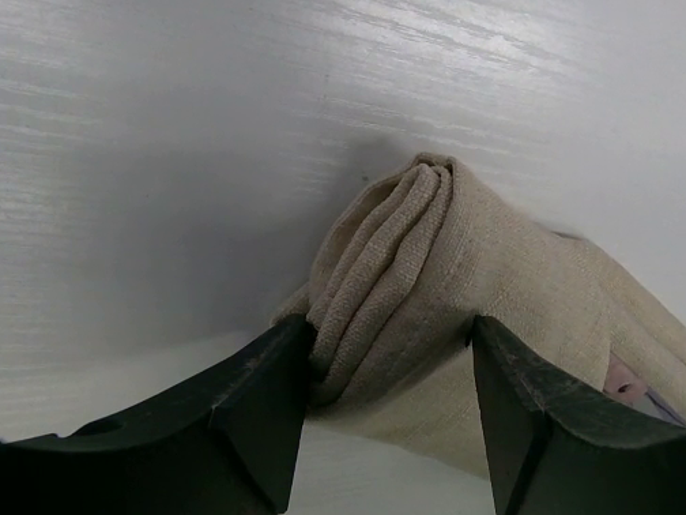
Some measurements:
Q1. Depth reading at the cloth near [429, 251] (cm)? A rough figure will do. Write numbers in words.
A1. thirteen centimetres

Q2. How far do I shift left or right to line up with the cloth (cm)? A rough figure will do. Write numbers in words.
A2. one centimetre to the right

